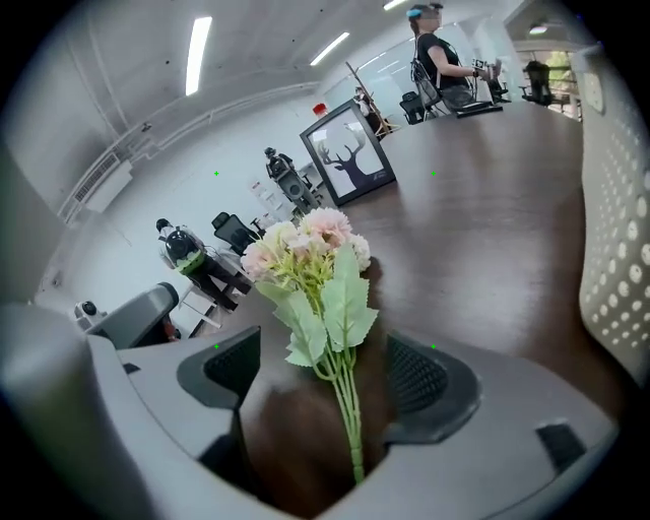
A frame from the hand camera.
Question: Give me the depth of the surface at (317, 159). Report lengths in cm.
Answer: Around 33.7 cm

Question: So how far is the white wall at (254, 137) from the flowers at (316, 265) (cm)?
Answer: Around 425.3 cm

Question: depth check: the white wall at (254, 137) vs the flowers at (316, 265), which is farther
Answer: The white wall

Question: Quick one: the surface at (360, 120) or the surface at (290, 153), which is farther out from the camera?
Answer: The surface at (290, 153)

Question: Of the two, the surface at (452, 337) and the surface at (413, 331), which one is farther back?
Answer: The surface at (413, 331)

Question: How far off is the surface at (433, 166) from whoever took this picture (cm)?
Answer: Around 24.6 cm

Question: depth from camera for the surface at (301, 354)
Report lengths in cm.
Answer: Around 9.7 cm

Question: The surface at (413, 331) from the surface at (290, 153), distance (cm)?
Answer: Around 441.1 cm

